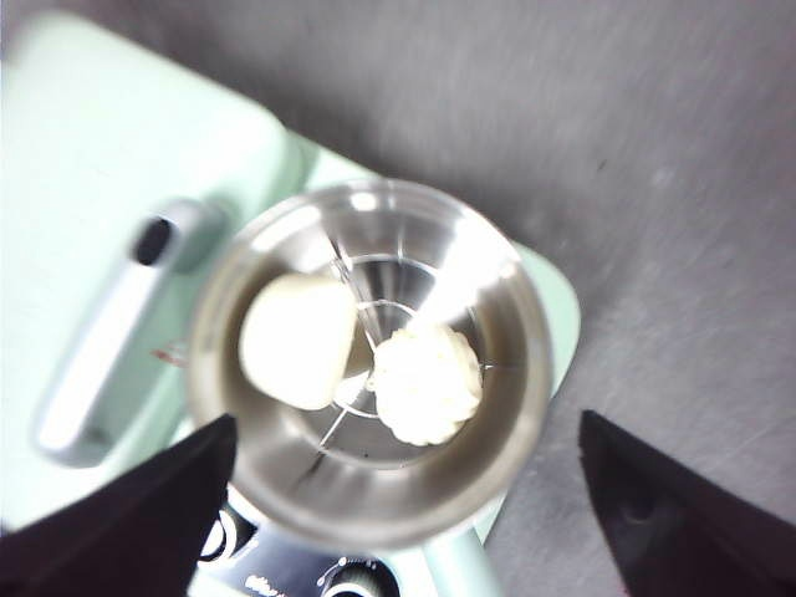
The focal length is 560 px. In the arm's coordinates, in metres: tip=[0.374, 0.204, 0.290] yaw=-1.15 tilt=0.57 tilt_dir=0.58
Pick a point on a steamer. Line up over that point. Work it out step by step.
Steamer: at (373, 367)
Spot straight below the gripper: (435, 418)
Offset right in the picture: about -0.031 m
Offset up in the picture: about 0.024 m
Picture right, in the arm's axes = (cos(yaw), sin(yaw)) = (cos(-1.15), sin(-1.15)) = (0.408, -0.913)
Picture up, in the arm's axes = (-sin(yaw), cos(yaw)) = (0.913, 0.408)
Move = offset right * picture right + offset up * picture up = -0.031 * (0.408, -0.913) + 0.024 * (0.913, 0.408) = (0.009, 0.038) m
Target = tip + move = (0.374, 0.204) + (0.009, 0.038) = (0.383, 0.242) m
Length of the move = sqrt(0.009^2 + 0.038^2) = 0.039 m
Lined up before the move (within 0.02 m)? 0.039 >= 0.02, so no
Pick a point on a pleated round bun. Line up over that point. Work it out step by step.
Pleated round bun: at (428, 384)
Spot straight below the gripper: (435, 418)
Offset right in the picture: about -0.002 m
Offset up in the picture: about 0.014 m
Picture right, in the arm's axes = (cos(yaw), sin(yaw)) = (cos(-1.15), sin(-1.15)) = (0.408, -0.913)
Picture up, in the arm's axes = (-sin(yaw), cos(yaw)) = (0.913, 0.408)
Move = offset right * picture right + offset up * picture up = -0.002 * (0.408, -0.913) + 0.014 * (0.913, 0.408) = (0.012, 0.008) m
Target = tip + move = (0.374, 0.204) + (0.012, 0.008) = (0.386, 0.212) m
Length of the move = sqrt(0.012^2 + 0.008^2) = 0.014 m
Lined up before the move (within 0.02 m)? 0.014 < 0.02, so yes
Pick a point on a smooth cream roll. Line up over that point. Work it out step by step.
Smooth cream roll: at (297, 341)
Spot straight below the gripper: (435, 418)
Offset right in the picture: about -0.062 m
Offset up in the picture: about 0.033 m
Picture right, in the arm's axes = (cos(yaw), sin(yaw)) = (cos(-1.15), sin(-1.15)) = (0.408, -0.913)
Picture up, in the arm's axes = (-sin(yaw), cos(yaw)) = (0.913, 0.408)
Move = offset right * picture right + offset up * picture up = -0.062 * (0.408, -0.913) + 0.033 * (0.913, 0.408) = (0.005, 0.070) m
Target = tip + move = (0.374, 0.204) + (0.005, 0.070) = (0.379, 0.274) m
Length of the move = sqrt(0.005^2 + 0.070^2) = 0.070 m
Lined up before the move (within 0.02 m)? 0.070 >= 0.02, so no
